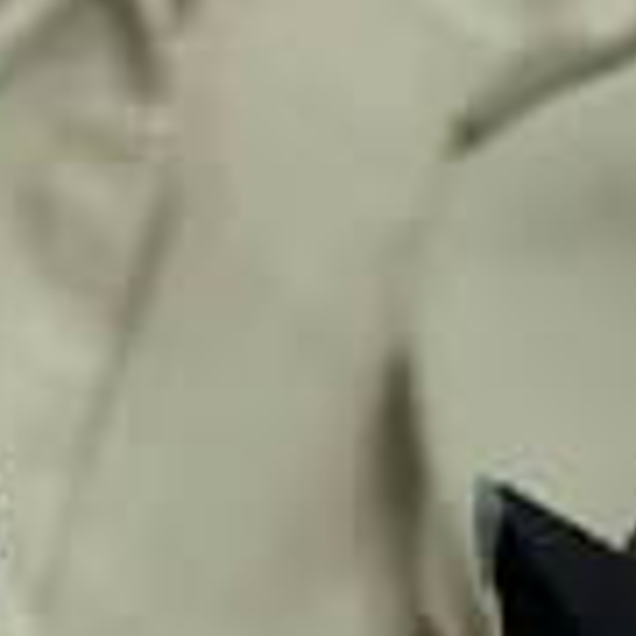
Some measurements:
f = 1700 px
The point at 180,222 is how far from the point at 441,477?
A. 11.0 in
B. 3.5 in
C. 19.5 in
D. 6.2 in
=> B
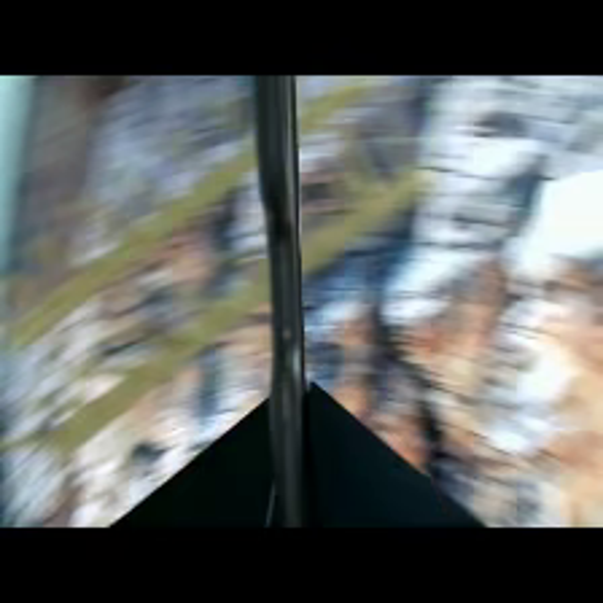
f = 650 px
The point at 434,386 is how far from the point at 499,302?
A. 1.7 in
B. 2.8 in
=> B
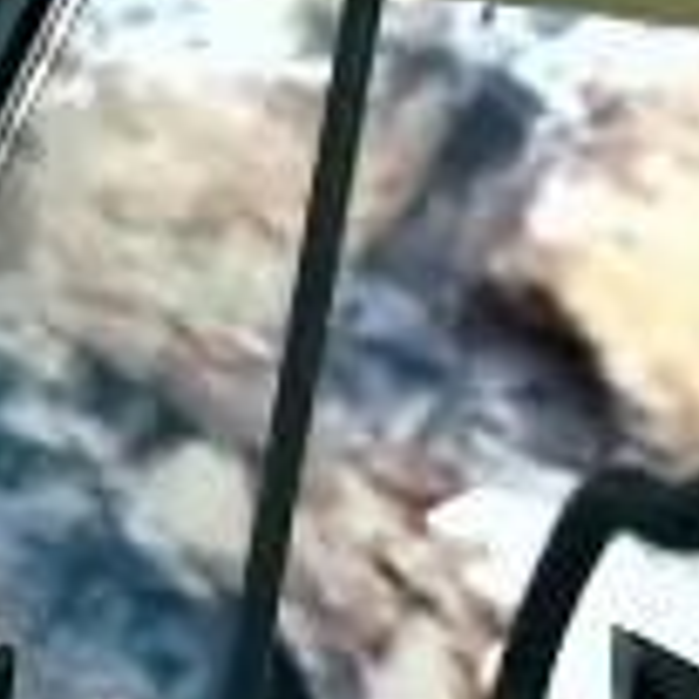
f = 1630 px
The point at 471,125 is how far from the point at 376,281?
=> 0.8 in.
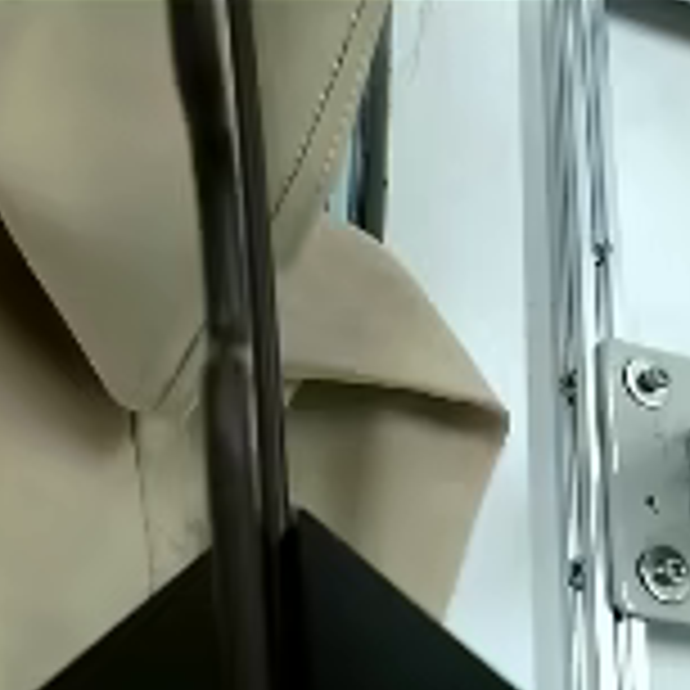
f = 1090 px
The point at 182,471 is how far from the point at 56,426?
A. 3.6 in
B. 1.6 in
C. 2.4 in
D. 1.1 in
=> B
